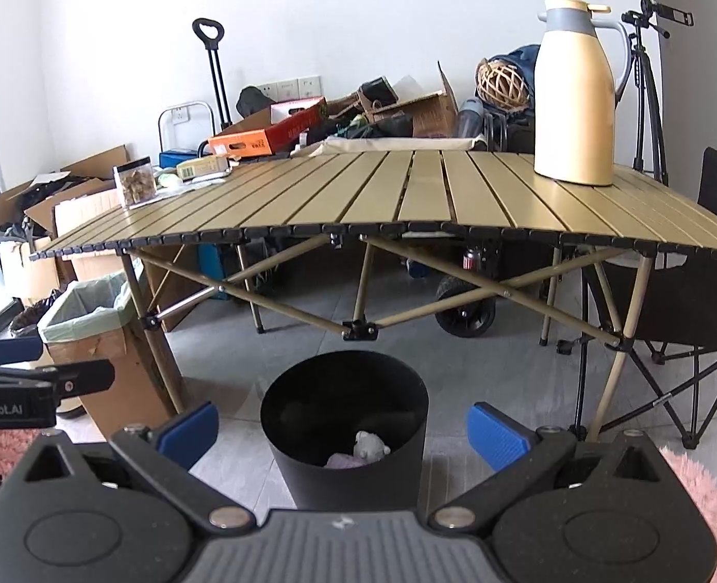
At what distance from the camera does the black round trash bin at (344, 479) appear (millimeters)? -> approx. 390 mm
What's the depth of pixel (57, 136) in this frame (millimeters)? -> approx. 1527 mm
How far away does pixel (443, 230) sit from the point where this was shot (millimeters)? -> approx. 368 mm
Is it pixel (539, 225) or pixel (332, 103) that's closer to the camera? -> pixel (539, 225)
